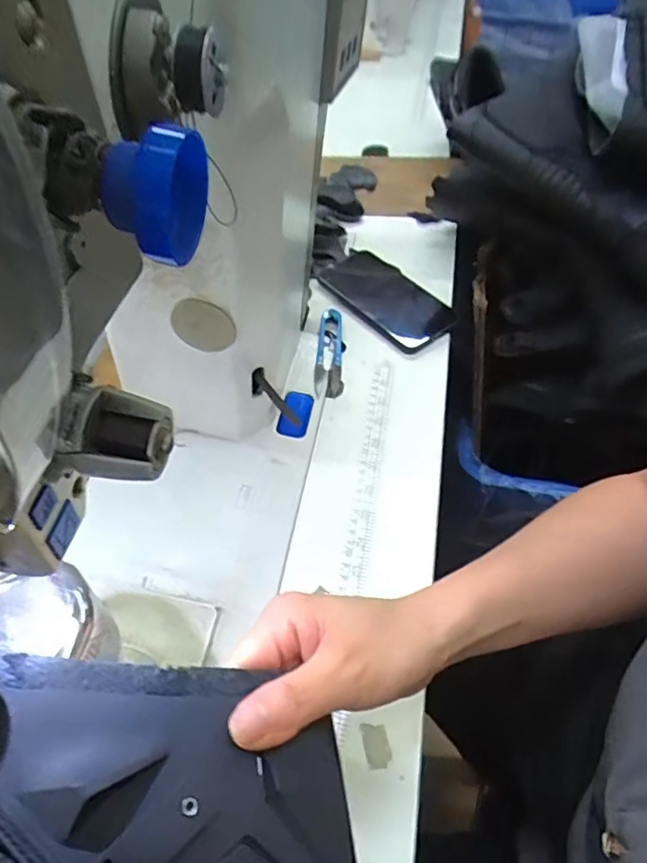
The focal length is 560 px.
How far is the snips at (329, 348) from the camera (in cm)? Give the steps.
Edges: (332, 308), (328, 398)
True size across the line of sight ≈ 9.4 cm
Size in the image = √((332 − 328)² + (398 − 308)²) = 90 px
Distance = focal length × true size ÷ size in the image = 560 × 9.4 ÷ 90 = 58.5 cm
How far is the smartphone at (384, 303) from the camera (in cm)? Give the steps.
Edges: (338, 261), (437, 339)
True size across the line of sight ≈ 14.3 cm
Size in the image = √((437 − 338)² + (339 − 261)²) = 126 px
Distance = focal length × true size ÷ size in the image = 560 × 14.3 ÷ 126 = 63.6 cm
